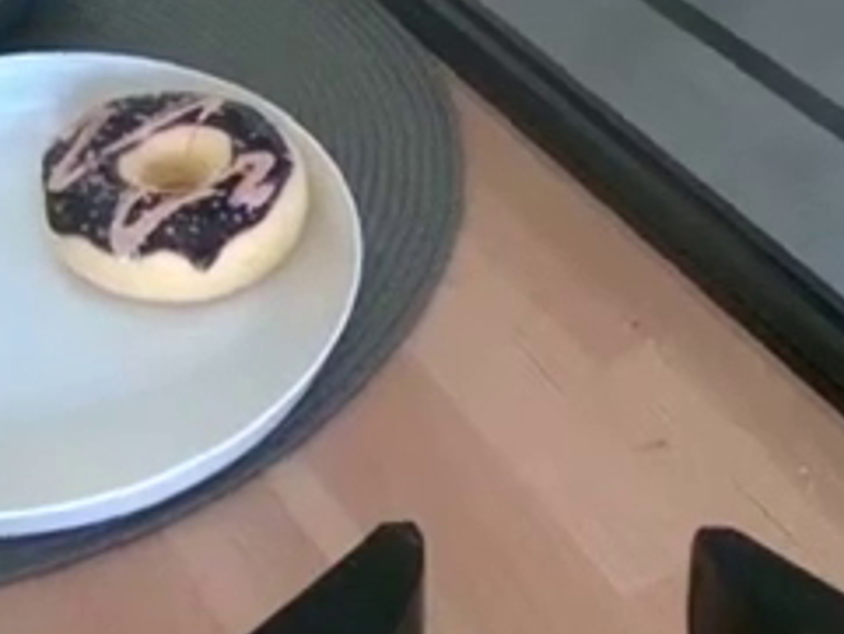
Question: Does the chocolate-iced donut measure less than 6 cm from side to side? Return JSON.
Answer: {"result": false}

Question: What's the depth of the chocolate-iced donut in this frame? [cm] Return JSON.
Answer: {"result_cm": 35.4}

